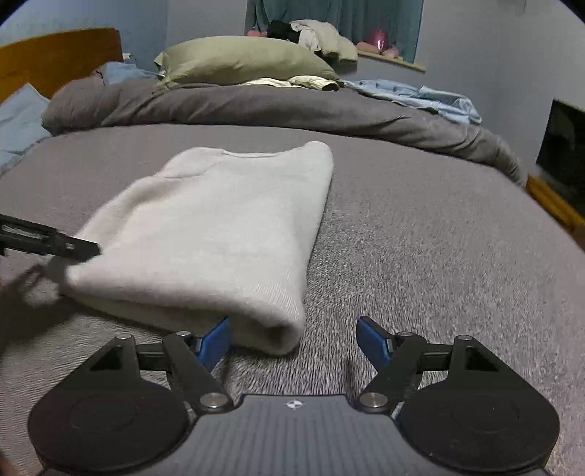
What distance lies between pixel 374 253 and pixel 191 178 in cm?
21.7

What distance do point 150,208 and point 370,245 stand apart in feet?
0.791

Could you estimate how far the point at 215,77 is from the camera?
0.728 meters

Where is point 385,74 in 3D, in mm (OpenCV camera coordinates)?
(855, -1700, 2047)

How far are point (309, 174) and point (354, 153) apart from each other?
9.17 inches

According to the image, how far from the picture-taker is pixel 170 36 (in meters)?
1.901

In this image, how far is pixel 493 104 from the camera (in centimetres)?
188.7

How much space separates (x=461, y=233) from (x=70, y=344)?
48.3 cm

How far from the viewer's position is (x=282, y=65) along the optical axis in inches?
31.61

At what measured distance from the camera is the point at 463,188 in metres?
0.477

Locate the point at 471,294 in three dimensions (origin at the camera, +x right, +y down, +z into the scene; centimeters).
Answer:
(19.2, 4.0, 25.0)

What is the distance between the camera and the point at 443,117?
28.62 inches

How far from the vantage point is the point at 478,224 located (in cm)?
37.7

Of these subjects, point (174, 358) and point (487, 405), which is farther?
point (174, 358)

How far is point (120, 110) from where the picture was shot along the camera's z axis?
0.687 meters

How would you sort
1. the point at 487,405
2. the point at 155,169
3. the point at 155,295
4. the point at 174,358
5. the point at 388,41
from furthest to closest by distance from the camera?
1. the point at 388,41
2. the point at 155,169
3. the point at 155,295
4. the point at 174,358
5. the point at 487,405

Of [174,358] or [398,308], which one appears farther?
[398,308]

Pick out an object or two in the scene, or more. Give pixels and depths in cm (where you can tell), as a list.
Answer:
- bed cover (421, 238): 32.1 cm
- wooden headboard (55, 55)
- rumpled dark grey duvet (256, 106): 62.2 cm
- olive pillow (241, 59): 73.2 cm
